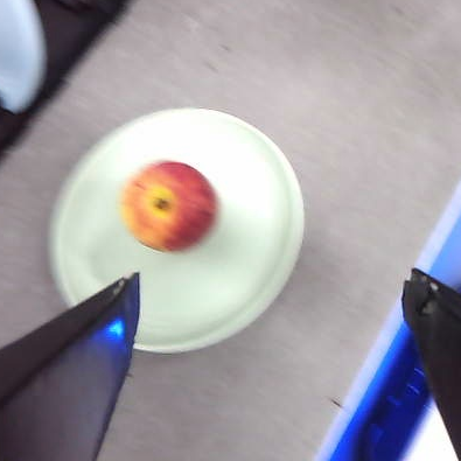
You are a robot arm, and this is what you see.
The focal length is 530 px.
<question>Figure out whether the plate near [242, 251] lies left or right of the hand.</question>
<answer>left</answer>
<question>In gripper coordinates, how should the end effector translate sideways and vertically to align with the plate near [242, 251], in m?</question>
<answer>0.025 metres left, 0.132 metres down</answer>
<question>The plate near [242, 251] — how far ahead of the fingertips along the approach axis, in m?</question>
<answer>~0.268 metres</answer>
